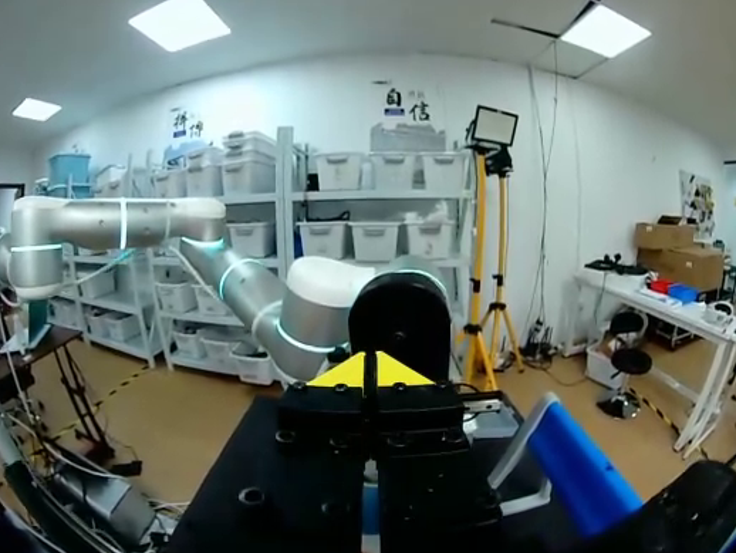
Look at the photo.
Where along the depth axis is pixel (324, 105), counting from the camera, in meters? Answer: Approx. 2.109 meters
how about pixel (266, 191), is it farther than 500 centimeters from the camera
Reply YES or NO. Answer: NO
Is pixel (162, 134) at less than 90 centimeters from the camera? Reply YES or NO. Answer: NO
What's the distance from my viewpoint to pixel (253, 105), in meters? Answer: Approx. 2.118 meters
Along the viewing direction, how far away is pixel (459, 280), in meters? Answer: Approx. 2.220 meters
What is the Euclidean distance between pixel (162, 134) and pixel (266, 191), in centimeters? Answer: Approx. 153.7 centimeters
